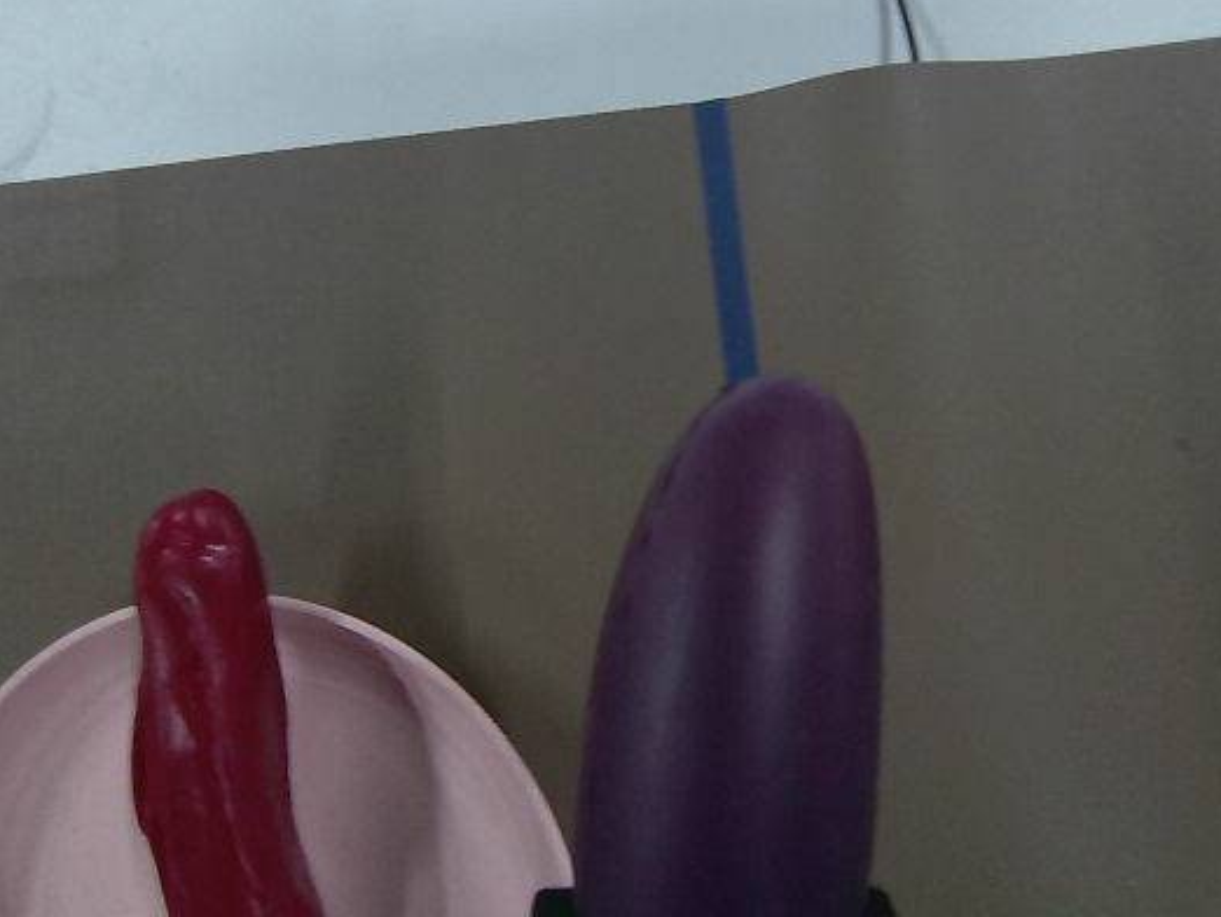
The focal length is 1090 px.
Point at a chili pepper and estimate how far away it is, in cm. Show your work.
Pixel: (209, 775)
Edges: (135, 725), (283, 699)
Size in the image = √((283 − 135)² + (725 − 699)²) = 150 px
Physical size ≈ 3.7 cm
Distance from the camera = focal length × physical size / size in the image = 1090 × 3.7 / 150 = 26.9 cm
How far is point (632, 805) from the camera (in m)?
0.133
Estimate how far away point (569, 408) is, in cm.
33.3
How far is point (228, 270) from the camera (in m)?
0.348
